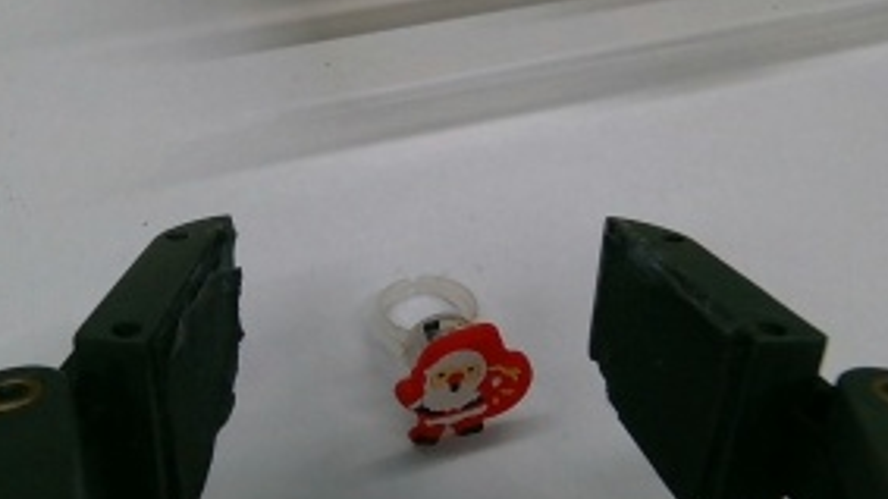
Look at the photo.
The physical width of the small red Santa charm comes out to 0.9 inches.
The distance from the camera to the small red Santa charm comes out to 4.6 inches.
